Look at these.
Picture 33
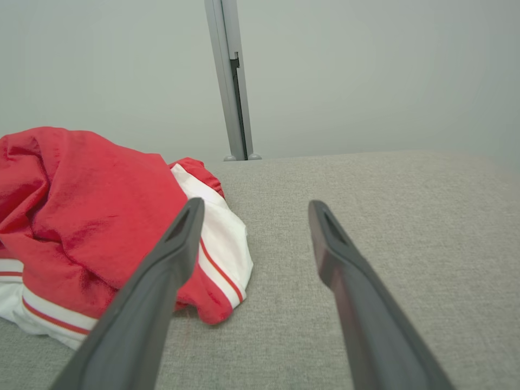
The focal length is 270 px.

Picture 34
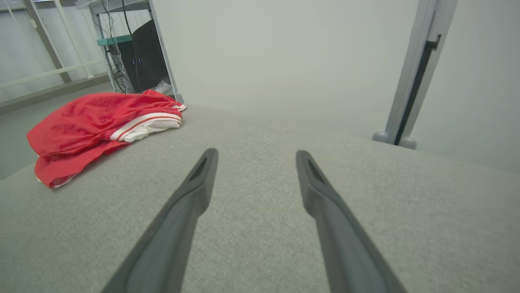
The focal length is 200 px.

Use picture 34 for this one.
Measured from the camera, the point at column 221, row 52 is 0.77 meters away.
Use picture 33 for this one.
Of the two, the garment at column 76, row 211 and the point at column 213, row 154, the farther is the point at column 213, row 154.
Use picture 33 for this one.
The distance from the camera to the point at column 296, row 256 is 0.24 meters.
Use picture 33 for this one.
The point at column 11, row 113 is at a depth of 0.72 meters.
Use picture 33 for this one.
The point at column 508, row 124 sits 0.62 meters from the camera.
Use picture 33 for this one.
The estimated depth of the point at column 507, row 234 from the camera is 0.24 meters.
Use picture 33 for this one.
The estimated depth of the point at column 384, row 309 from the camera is 0.06 meters.
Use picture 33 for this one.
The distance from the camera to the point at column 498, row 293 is 0.19 meters.
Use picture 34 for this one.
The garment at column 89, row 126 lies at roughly 0.34 meters from the camera.
